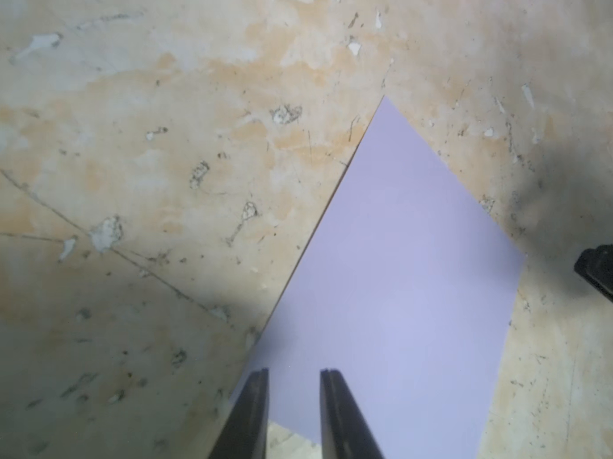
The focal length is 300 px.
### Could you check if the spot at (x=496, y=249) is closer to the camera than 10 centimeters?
No

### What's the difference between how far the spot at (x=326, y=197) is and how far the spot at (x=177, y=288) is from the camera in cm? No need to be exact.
3 centimeters

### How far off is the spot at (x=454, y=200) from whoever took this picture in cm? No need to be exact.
18 centimeters

